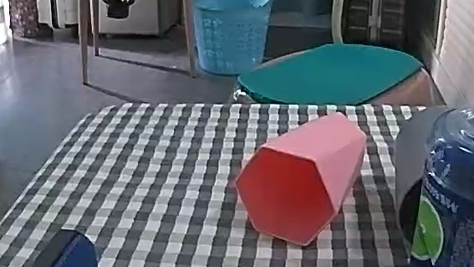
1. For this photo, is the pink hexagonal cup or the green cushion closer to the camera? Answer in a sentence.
The pink hexagonal cup and the green cushion differ in depth, and the closer of them is the pink hexagonal cup.
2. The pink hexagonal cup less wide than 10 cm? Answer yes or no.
Yes.
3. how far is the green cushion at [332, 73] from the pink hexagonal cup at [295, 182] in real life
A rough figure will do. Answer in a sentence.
As the crow flies, the pink hexagonal cup at [295, 182] to the green cushion at [332, 73] is 47 cm.
